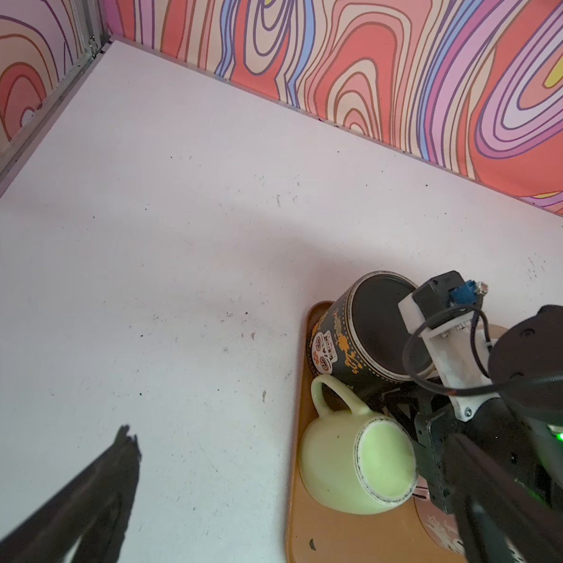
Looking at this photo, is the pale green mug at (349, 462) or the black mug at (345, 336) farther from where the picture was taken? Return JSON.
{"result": "black mug"}
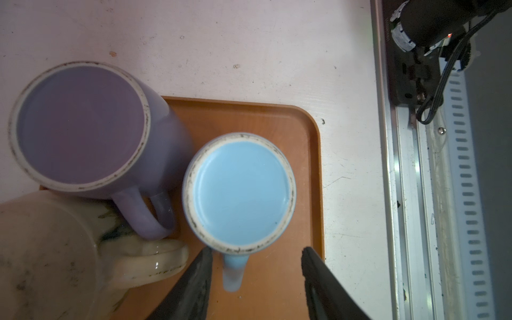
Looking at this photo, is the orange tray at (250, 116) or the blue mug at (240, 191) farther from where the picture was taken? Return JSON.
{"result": "orange tray"}
